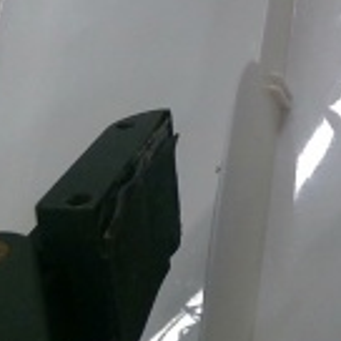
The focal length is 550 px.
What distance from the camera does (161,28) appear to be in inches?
5.75

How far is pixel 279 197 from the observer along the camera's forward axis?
12.6 centimetres

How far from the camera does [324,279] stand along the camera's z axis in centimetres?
11.9

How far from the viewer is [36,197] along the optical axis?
0.484ft

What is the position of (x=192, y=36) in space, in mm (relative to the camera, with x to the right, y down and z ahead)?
(6, -35, 143)

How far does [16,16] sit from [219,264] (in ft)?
0.29

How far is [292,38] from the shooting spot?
0.437 feet

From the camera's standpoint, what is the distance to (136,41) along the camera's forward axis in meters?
0.15

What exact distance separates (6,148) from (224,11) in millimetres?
66

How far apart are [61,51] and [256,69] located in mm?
53

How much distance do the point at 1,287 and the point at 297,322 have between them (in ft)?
0.23

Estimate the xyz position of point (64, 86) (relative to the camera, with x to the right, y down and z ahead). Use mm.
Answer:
(-26, -22, 152)

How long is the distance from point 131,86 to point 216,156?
30 mm

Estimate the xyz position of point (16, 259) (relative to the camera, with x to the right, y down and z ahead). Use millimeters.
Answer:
(-19, 11, 77)

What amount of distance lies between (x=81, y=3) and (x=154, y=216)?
0.09 meters

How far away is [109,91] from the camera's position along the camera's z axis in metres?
0.15

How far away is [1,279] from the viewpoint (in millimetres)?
74

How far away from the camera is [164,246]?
9.5 cm
